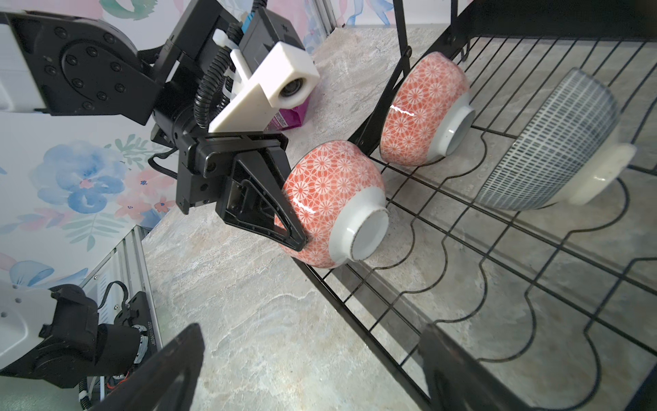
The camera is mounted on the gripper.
### Under 39 centimeters from my fingertips to the red-patterned bowl at pixel <423, 106>?
Yes.

### On which side, left or right, of the fingers is the dark blue bowl at pixel <554, 149>?
Right.

### Find how much the dark blue bowl at pixel <554, 149> is above or below the end effector axis, per the wrist camera. Use cm.
Up: 4.9 centimeters.

### How far from the camera would you say the dark blue bowl at pixel <554, 149> is (cm)?
16.0 centimeters.

